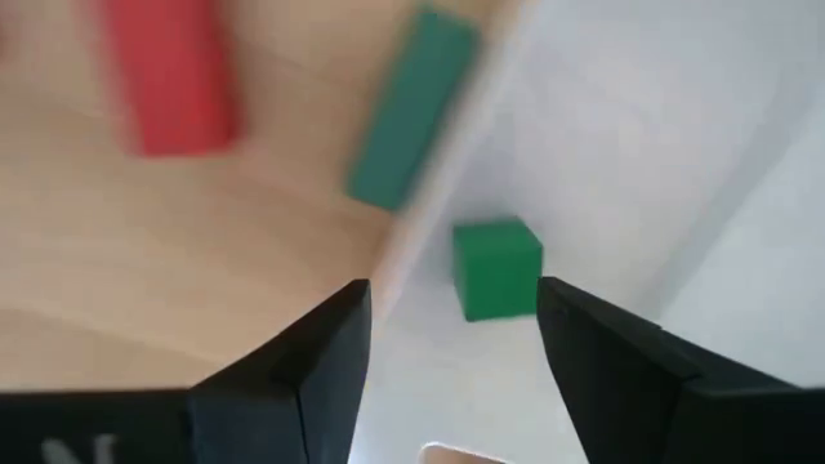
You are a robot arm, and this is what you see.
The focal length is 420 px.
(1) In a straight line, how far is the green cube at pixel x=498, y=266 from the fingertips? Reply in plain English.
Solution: Around 57 mm to the green cube at pixel x=498, y=266.
